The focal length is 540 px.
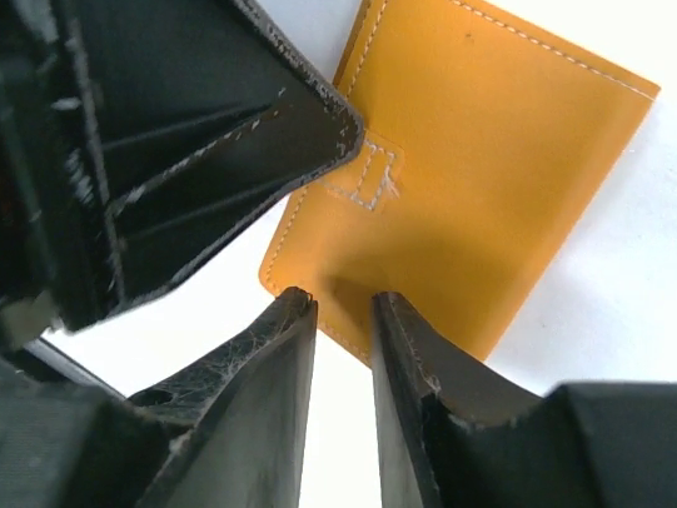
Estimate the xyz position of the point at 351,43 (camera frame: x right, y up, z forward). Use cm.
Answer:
(0.4, 5.9, 14.8)

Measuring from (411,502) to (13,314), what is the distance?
0.069 m

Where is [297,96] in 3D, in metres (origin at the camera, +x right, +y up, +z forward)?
(-0.009, 0.035, 0.119)

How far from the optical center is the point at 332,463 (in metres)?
0.211

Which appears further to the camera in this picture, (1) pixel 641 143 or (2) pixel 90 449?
(1) pixel 641 143

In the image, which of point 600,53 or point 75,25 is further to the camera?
point 600,53

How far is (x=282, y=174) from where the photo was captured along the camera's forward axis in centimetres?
12.9

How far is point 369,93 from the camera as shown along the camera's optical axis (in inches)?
5.76

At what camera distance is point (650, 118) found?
13.5 centimetres

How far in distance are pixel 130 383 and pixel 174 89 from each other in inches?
6.78

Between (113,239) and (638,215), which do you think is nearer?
(113,239)

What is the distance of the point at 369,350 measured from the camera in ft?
0.559

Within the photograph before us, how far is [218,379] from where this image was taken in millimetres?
84

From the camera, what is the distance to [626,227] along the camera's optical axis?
0.478 feet

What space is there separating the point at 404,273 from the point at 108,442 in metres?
0.124

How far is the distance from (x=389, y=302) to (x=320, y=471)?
11.3cm

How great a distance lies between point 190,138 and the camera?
10.2 centimetres
